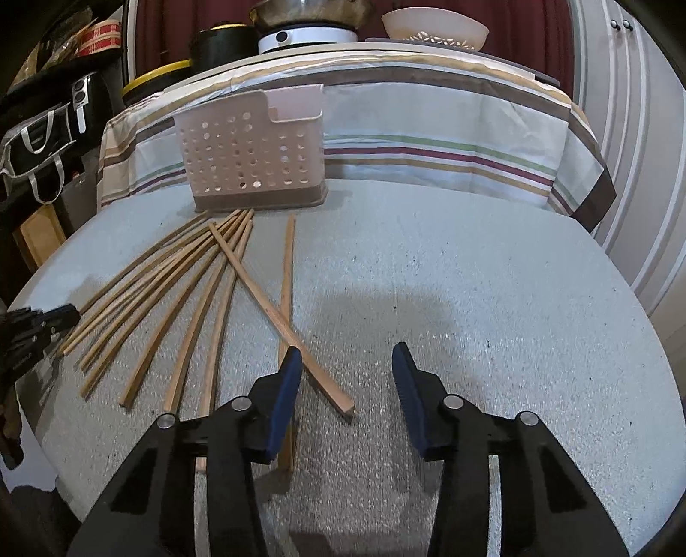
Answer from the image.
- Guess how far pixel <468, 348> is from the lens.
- Approximately 0.148 metres.
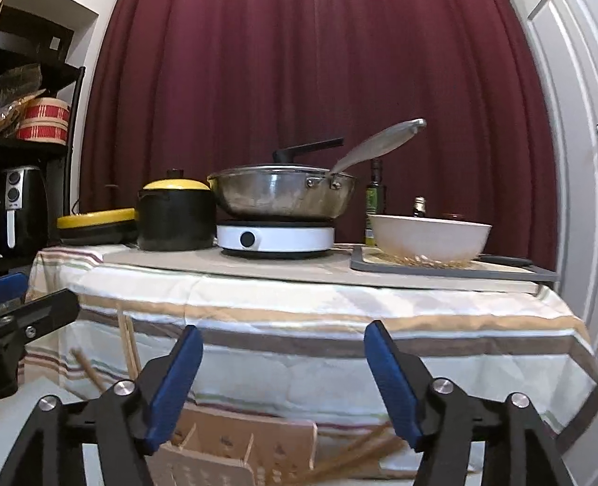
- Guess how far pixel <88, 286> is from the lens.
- Approximately 0.468 metres.
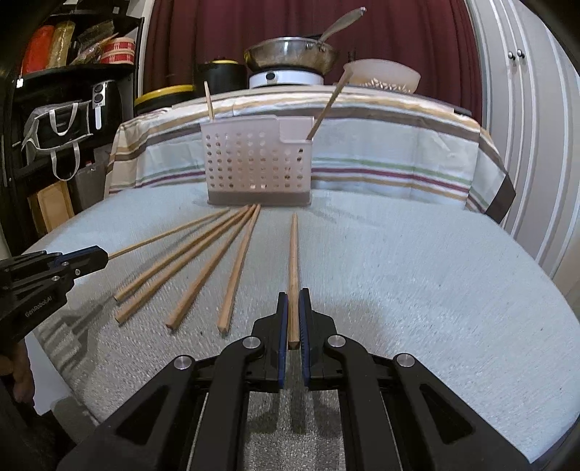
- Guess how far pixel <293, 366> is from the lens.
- Approximately 0.123 metres.
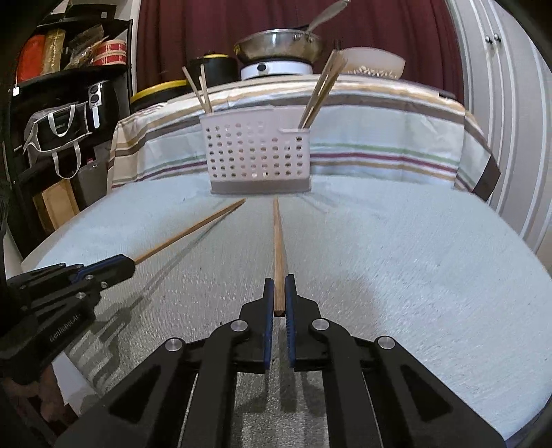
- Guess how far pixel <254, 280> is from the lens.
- Approximately 0.182 metres.
